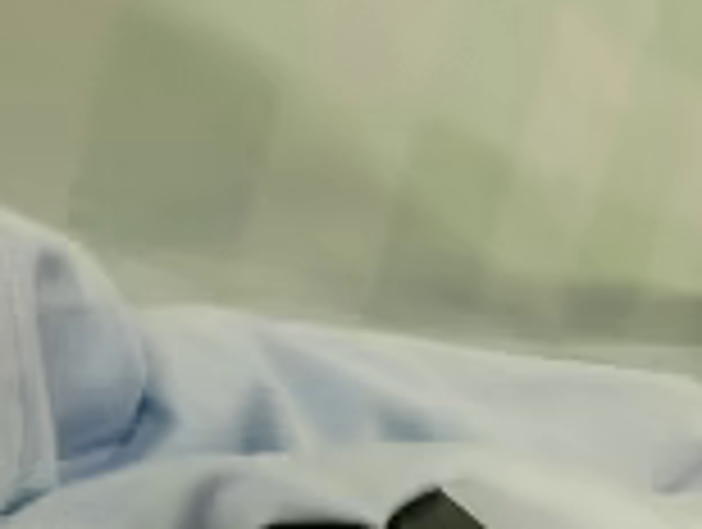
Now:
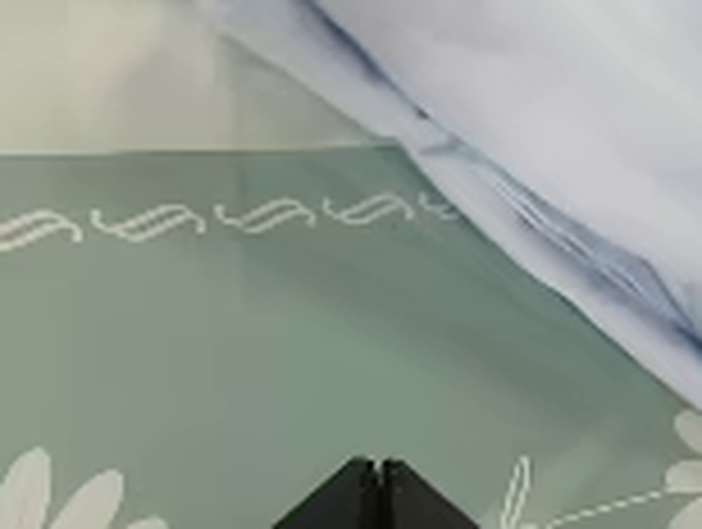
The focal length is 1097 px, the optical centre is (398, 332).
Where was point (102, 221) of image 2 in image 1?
out of view
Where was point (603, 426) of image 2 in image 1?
out of view
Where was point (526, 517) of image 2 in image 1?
out of view
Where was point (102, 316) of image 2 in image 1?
out of view
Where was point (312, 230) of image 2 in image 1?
out of view
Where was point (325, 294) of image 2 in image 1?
out of view
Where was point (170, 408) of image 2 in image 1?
out of view
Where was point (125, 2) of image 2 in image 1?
out of view
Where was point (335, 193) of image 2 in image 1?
out of view
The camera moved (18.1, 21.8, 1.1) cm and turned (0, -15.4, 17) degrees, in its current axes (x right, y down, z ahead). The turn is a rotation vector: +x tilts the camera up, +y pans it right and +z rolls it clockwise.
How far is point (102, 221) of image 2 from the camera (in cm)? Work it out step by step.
In image 1: out of view, so can't triangulate
Depth by eye ≈ 28.5 cm
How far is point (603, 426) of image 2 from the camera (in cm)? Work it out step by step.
In image 1: out of view, so can't triangulate
Depth by eye ≈ 39.2 cm
